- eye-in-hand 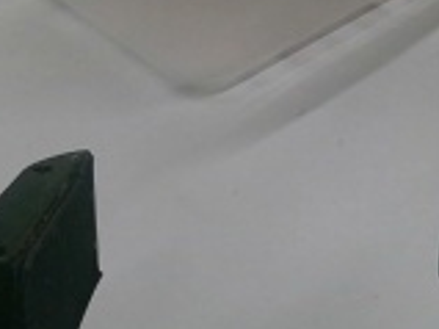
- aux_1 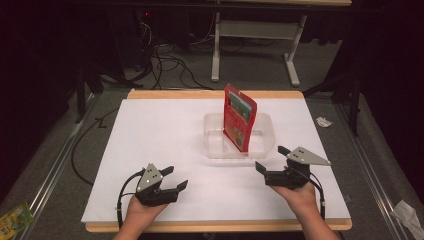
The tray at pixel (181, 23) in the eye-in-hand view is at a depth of 22.3cm.
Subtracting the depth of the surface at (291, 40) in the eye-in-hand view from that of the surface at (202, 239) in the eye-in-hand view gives -6.8cm.
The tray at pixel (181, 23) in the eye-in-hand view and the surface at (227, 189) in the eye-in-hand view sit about 6.5cm from each other.
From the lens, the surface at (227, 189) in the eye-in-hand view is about 21.5cm away.
